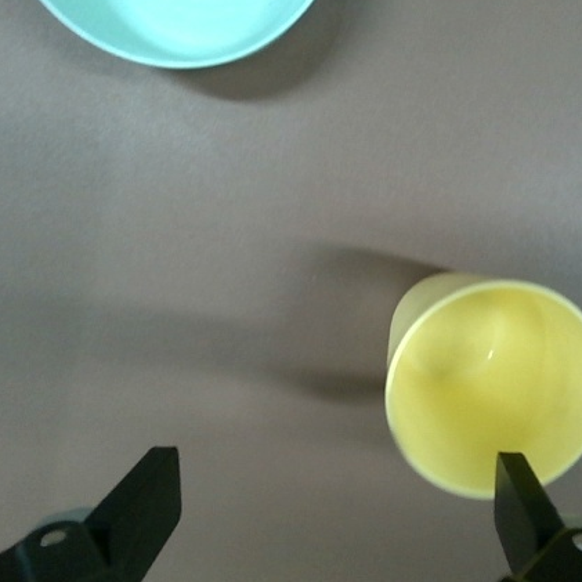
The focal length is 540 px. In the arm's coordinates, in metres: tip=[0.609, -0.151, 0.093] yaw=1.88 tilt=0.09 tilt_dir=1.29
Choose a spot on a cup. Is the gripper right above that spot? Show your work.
Cup: at (498, 362)
Going straight down, the gripper lands at: (336, 380)
Gap right in the image ≈ 0.076 m
Gap up in the image ≈ 0.010 m
Image right, in the arm's axes = (cos(yaw), sin(yaw)) = (cos(1.88), sin(1.88)) = (-0.304, 0.953)
Image up, in the arm's axes = (-sin(yaw), cos(yaw)) = (-0.953, -0.304)
Move = gap right × image right + gap up × image up = 0.076 × (-0.304, 0.953) + 0.010 × (-0.953, -0.304) = (-0.033, 0.069) m
Target = tip + move = (0.609, -0.151) + (-0.033, 0.069) = (0.576, -0.082) m
Distance to move = √((-0.033)² + 0.069²) = 0.076 m
Lined up (within 0.02 m)? 0.076 ≥ 0.02, so no
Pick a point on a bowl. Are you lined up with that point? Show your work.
Bowl: at (161, 3)
Going straight down, the gripper lands at: (336, 380)
Gap right in the image ≈ -0.070 m
Gap up in the image ≈ 0.171 m
Image right, in the arm's axes = (cos(yaw), sin(yaw)) = (cos(1.88), sin(1.88)) = (-0.304, 0.953)
Image up, in the arm's axes = (-sin(yaw), cos(yaw)) = (-0.953, -0.304)
Move = gap right × image right + gap up × image up = -0.070 × (-0.304, 0.953) + 0.171 × (-0.953, -0.304) = (-0.142, -0.119) m
Target = tip + move = (0.609, -0.151) + (-0.142, -0.119) = (0.467, -0.270) m
Distance to move = √((-0.142)² + (-0.119)²) = 0.185 m
Lined up (within 0.02 m)? 0.185 ≥ 0.02, so no
